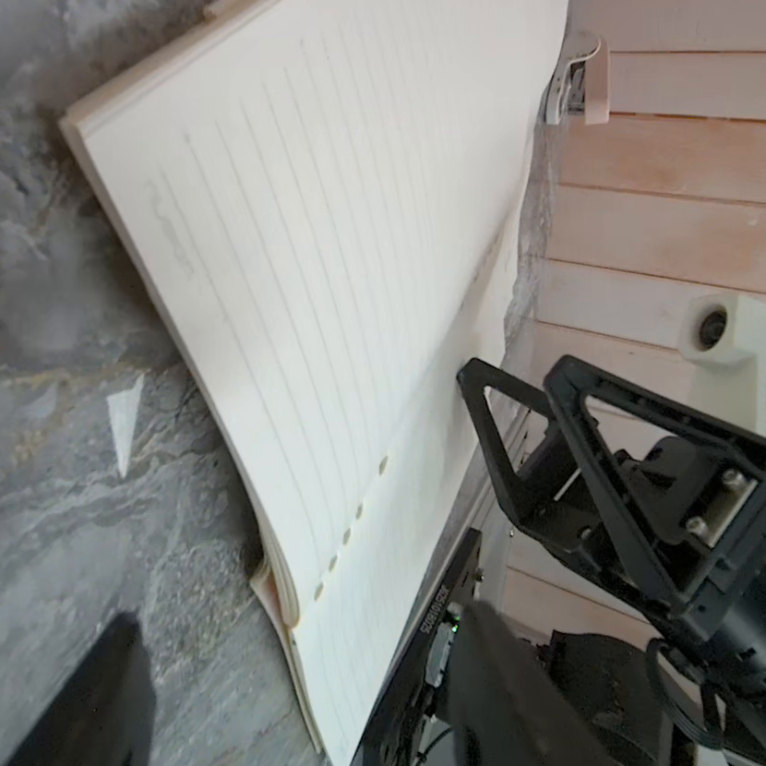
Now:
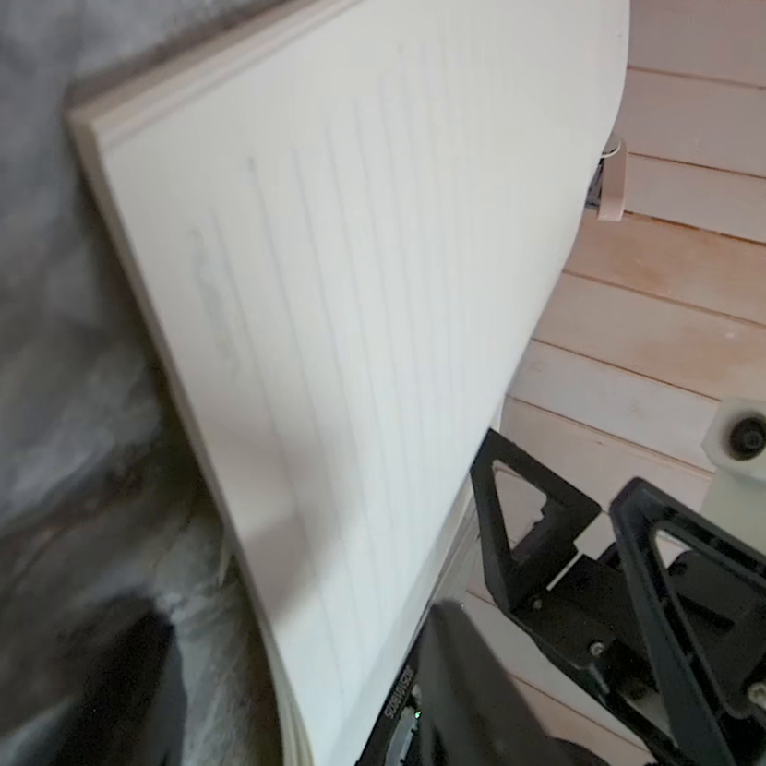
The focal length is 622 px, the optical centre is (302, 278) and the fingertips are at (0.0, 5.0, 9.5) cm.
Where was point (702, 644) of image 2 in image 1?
[639, 491]
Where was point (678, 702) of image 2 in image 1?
[625, 544]
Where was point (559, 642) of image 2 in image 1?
[557, 535]
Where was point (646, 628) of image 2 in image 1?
[590, 484]
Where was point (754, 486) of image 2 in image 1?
[722, 371]
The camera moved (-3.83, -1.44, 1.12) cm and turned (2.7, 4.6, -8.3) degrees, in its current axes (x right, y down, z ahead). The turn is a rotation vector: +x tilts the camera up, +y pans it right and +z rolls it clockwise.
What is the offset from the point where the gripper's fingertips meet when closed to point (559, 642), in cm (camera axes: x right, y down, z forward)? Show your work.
In image 1: (557, 535)
Lens distortion: small
Without the rotation = (557, 535) rotated by (-2.7, -4.6, 8.3) degrees = (464, 593)
Shift in x = 464 − 559 = -95 px
Pixels from centre = 464 − 302 = 162 px
Depth = (focal length × move right − pixels from centre × move ahead) / shift = (622 × (-3.83) − 162 × 1.12) / (-95) = (-2382.26 − 181.44) / (-95) = -2563.7 / (-95) = 27.0 cm
Right of the camera ≈ 11.2 cm
Down from the camera ≈ 14.9 cm
From the fingertips = (right, down, depth) − fingertips = (11.2, 14.9, 27.0) − (0.0, 5.0, 9.5) = (11.2, 9.9, 17.5) cm
Would closing now pinch that exact spot? no
